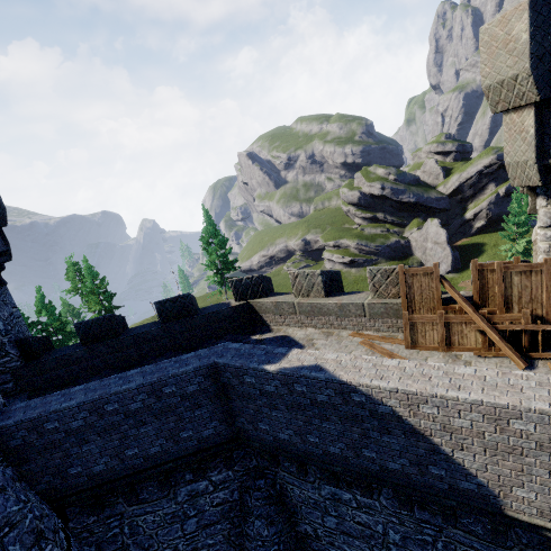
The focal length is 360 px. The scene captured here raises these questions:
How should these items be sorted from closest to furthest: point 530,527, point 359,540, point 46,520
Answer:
point 530,527 → point 46,520 → point 359,540

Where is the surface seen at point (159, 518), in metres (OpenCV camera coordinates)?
(-3.64, 7.71, 11.33)

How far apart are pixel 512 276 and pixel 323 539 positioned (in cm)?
963

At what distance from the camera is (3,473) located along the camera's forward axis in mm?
8556

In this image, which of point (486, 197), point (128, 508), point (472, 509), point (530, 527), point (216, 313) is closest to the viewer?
point (530, 527)

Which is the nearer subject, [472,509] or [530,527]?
[530,527]

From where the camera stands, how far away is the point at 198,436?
1037cm

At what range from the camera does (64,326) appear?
4366cm

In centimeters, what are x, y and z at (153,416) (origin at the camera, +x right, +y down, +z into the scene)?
(-332, 391, 1002)

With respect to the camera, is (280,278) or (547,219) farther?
(280,278)

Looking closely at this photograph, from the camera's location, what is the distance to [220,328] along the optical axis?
14.2 meters

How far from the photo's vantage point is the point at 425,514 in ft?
26.7

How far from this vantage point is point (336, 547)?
1061 cm

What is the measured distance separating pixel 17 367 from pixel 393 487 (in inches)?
511

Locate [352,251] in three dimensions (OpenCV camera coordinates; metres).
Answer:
(13.46, -4.03, 61.49)

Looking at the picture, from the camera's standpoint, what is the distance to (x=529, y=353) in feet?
26.5

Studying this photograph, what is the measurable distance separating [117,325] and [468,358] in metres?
11.9

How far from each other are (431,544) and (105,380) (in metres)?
9.59

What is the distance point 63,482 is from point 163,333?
5374 millimetres

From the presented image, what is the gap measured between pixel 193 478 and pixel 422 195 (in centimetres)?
5974

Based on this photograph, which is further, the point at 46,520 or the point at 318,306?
the point at 318,306

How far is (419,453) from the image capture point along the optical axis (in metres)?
7.04

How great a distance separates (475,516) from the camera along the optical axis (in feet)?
24.2
